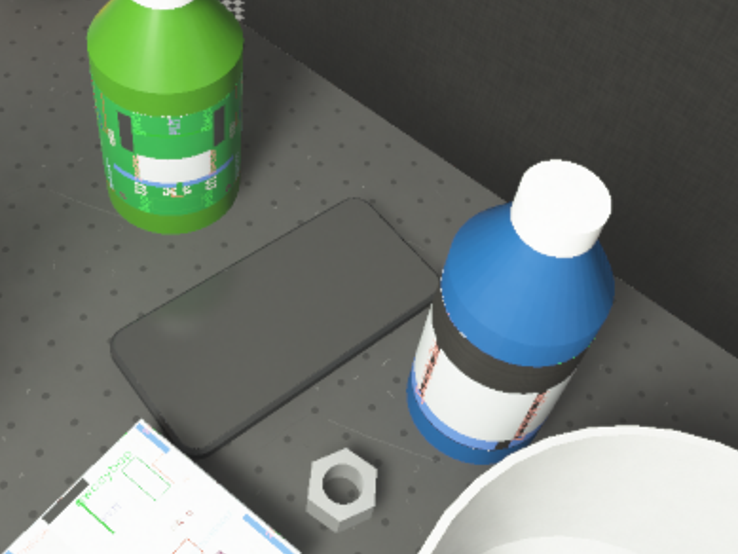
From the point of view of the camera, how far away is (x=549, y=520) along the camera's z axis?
38.4 cm

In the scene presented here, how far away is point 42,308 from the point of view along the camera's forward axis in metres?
0.432

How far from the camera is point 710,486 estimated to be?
0.344 metres

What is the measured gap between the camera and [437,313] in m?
0.365

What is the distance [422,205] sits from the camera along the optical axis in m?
0.488

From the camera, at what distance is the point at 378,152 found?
504 mm

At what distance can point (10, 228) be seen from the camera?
0.452 meters

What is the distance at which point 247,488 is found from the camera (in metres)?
0.400

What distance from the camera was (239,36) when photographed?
1.313ft
